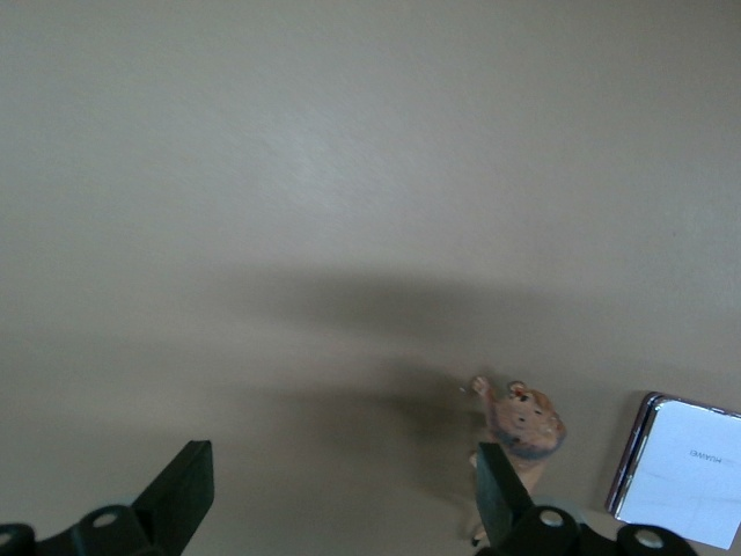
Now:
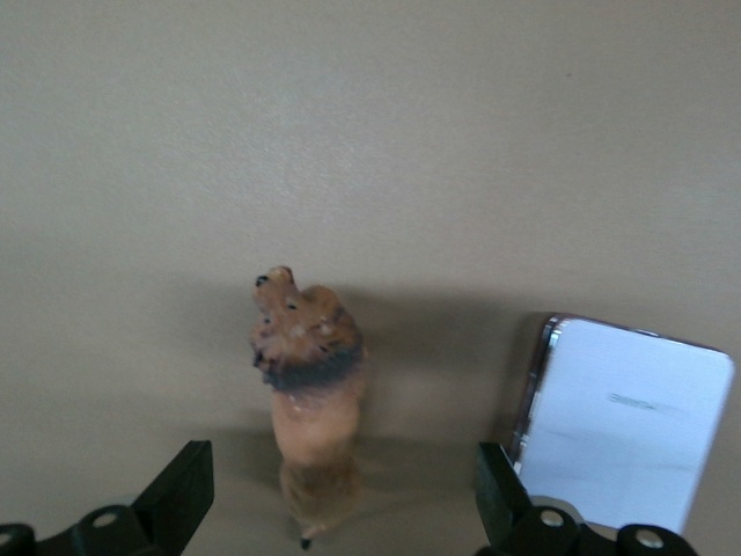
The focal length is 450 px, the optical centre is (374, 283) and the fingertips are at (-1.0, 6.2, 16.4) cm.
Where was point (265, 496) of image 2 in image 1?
[444, 508]
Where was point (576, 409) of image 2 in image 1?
[666, 459]
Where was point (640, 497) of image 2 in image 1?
[707, 519]
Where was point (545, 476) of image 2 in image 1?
[643, 502]
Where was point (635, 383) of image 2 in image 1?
[710, 445]
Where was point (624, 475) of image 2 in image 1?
[697, 504]
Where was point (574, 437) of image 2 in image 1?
[664, 477]
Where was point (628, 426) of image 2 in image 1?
[702, 472]
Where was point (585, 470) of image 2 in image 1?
[670, 500]
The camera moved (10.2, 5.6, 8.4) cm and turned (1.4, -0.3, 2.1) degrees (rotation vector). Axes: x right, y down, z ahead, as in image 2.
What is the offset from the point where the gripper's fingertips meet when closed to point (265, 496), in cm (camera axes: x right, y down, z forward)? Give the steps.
In image 1: (444, 508)
Lens distortion: small
With the camera's turn undone = (444, 508) rotated by (-1.4, 0.3, -2.1) degrees = (456, 519)
Parallax in x = 456 - 265 = 191 px
Pixels from centre = 456 - 374 = 82 px
Depth = (focal length × move right - pixels from centre × move ahead) / parallax = (450 × 10.2 - 82 × 8.4) / 191 = (4590 - 688.8) / 191 = 3901.2 / 191 = 20.4 cm
Right of the camera ≈ -5.0 cm
Down from the camera ≈ 9.8 cm
Offset = (right, down, depth) - fingertips = (-5.0, 9.8, 20.4) - (-1.0, 6.2, 16.4) = (-4.0, 3.6, 4.0) cm
If I closed now, would that point be between the fingertips? no
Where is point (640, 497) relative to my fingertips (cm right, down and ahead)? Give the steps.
In image 1: (707, 519)
Lens distortion: small
With the camera's turn undone = (707, 519) rotated by (-1.4, 0.3, -2.1) degrees = (724, 521)
Parallax in x = 724 - 640 = 84 px
Pixels from centre = 724 - 374 = 350 px
Depth = (focal length × move right - pixels from centre × move ahead) / parallax = (450 × 10.2 - 350 × 8.4) / 84 = (4590 - 2940) / 84 = 1650 / 84 = 19.6 cm
Right of the camera ≈ 11.8 cm
Down from the camera ≈ 9.5 cm
Offset = (right, down, depth) - fingertips = (11.8, 9.5, 19.6) - (-1.0, 6.2, 16.4) = (12.8, 3.3, 3.2) cm
If I closed now, would that point be between the fingertips? no
